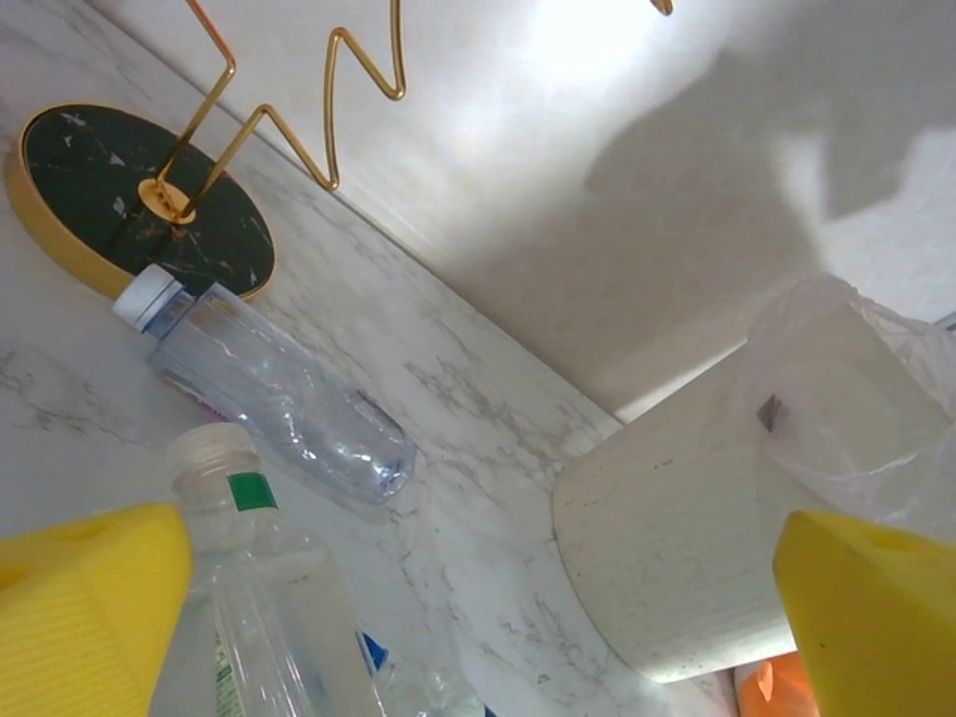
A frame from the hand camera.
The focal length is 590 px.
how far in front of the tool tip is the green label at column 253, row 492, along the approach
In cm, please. roughly 13.0 cm
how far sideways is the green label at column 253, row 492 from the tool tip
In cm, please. left 10.5 cm
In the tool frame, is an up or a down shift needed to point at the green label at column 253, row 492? down
